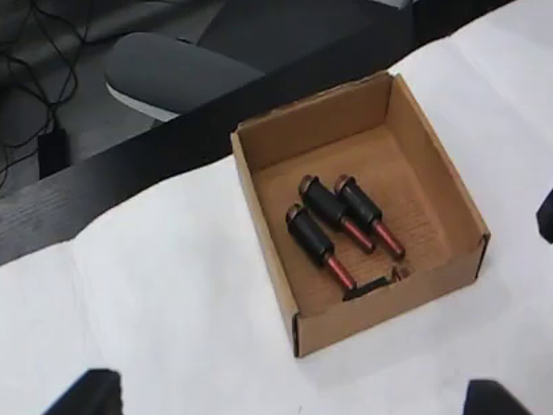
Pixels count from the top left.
Between pixel (50, 38) and pixel (457, 134), the one that comes first in depth is pixel (457, 134).
As far as I can tell, pixel (473, 303) is 45 centimeters from the camera.
The nearer to the camera, of pixel (114, 412) and pixel (399, 330), is pixel (114, 412).
From the lens, pixel (467, 302) is about 45 centimeters away.
The estimated depth of pixel (426, 373) from the camera is 42 centimeters.
Between pixel (114, 412) and pixel (467, 302), the distance is 38 centimeters.
